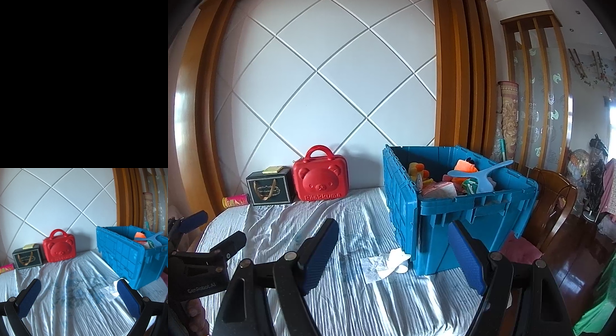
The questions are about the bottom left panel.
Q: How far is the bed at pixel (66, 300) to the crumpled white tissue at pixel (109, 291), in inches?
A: The distance separating the bed at pixel (66, 300) and the crumpled white tissue at pixel (109, 291) is roughly 9.8 in.
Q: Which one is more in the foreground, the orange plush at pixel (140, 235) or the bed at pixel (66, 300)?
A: Of the two, the orange plush at pixel (140, 235) and the bed at pixel (66, 300), the one nearest the camera is the bed.
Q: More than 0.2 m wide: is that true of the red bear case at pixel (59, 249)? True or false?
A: True
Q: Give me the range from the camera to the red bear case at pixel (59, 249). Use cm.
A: In camera coordinates, the red bear case at pixel (59, 249) has a depth of 77.3 cm.
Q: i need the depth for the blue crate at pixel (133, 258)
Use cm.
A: The depth of the blue crate at pixel (133, 258) is 35.4 cm.
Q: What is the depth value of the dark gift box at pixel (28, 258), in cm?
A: The dark gift box at pixel (28, 258) sits 73.9 cm from the camera.
